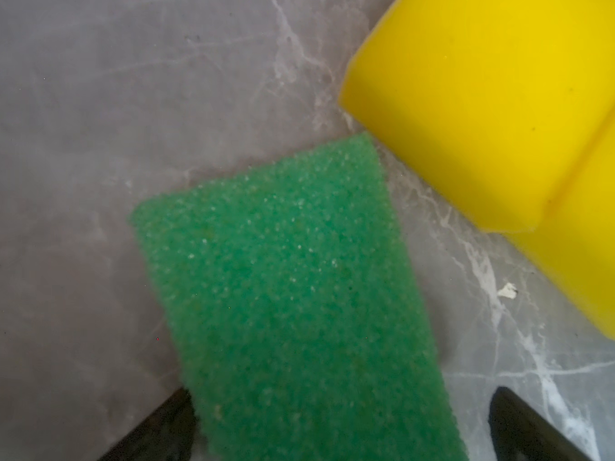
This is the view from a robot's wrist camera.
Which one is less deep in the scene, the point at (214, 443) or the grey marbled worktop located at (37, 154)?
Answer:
The point at (214, 443).
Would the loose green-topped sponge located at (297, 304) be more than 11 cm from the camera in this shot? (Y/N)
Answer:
N.
